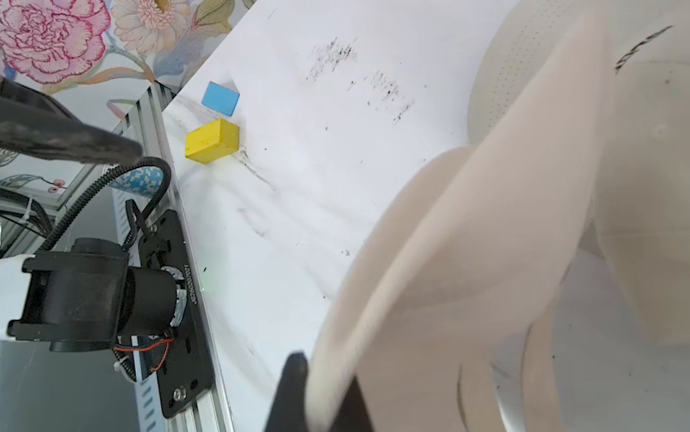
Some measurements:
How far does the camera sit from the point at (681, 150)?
about 0.181 metres
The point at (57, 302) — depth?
about 0.358 metres
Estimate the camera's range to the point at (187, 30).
about 0.578 metres
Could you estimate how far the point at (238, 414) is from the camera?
about 0.414 metres
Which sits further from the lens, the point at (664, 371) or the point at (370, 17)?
the point at (370, 17)
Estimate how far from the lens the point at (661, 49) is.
about 0.201 metres
